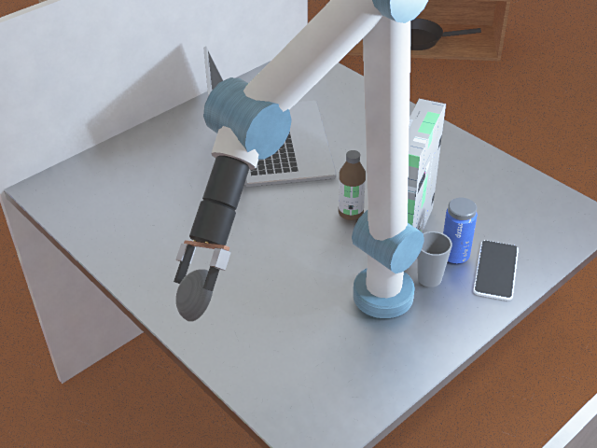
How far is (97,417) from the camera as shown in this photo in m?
2.329

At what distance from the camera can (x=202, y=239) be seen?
1.213 m

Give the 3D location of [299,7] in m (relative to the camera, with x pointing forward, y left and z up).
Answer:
(2.327, -0.004, 0.600)

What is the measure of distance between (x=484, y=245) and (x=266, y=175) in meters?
0.525

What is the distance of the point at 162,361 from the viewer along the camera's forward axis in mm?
2473

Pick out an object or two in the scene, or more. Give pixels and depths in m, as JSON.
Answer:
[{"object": "jar", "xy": [460, 228], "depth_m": 1.669}, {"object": "bottle", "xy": [352, 187], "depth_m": 1.784}, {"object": "bowl", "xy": [193, 295], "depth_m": 1.201}, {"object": "phone", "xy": [496, 271], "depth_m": 1.712}]

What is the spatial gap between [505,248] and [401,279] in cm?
28.1

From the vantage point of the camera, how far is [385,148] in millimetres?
1366

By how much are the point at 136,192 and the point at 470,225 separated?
764mm

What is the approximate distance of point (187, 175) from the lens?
77.57 inches

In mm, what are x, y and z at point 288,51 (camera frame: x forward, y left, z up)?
(1211, 14, 249)

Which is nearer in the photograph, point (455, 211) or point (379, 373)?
point (379, 373)

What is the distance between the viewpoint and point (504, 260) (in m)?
1.734

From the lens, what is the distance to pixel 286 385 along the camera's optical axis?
1514 millimetres

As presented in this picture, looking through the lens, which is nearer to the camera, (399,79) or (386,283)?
(399,79)

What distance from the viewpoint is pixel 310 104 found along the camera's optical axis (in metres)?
2.166

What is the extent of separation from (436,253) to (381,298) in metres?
0.160

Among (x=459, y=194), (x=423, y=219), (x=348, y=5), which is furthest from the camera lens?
(x=459, y=194)
